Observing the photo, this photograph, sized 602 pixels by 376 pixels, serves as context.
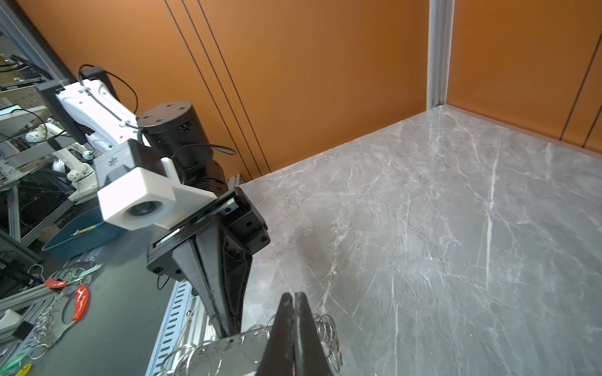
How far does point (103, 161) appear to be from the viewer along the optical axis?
13.6 centimetres

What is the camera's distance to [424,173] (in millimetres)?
493

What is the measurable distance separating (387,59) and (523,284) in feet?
2.00

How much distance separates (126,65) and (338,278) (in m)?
0.70

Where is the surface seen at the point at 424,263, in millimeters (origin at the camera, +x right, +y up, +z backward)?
(193, -111, -346)

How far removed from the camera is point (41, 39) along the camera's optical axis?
0.47 meters

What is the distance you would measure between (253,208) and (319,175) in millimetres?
409

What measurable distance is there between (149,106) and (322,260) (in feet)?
2.02

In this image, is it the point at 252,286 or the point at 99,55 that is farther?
the point at 99,55

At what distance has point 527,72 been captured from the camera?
0.48 m

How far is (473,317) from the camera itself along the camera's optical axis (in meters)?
0.28

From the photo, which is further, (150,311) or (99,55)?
(99,55)

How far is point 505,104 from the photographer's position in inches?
21.86

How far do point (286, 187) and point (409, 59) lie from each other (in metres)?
0.54

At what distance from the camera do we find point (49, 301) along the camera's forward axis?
530 millimetres

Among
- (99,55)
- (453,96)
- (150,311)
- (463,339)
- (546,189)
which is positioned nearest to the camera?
(463,339)

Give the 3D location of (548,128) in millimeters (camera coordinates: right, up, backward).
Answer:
(550, 124, -494)

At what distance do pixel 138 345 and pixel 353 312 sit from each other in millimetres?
381

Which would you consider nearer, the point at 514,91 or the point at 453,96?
the point at 514,91

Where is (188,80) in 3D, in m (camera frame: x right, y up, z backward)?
(-0.317, 0.284, -0.580)

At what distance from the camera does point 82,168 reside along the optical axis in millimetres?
1016

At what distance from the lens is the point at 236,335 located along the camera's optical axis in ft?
0.49

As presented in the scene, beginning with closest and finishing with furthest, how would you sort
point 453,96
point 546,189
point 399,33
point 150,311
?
1. point 546,189
2. point 150,311
3. point 399,33
4. point 453,96
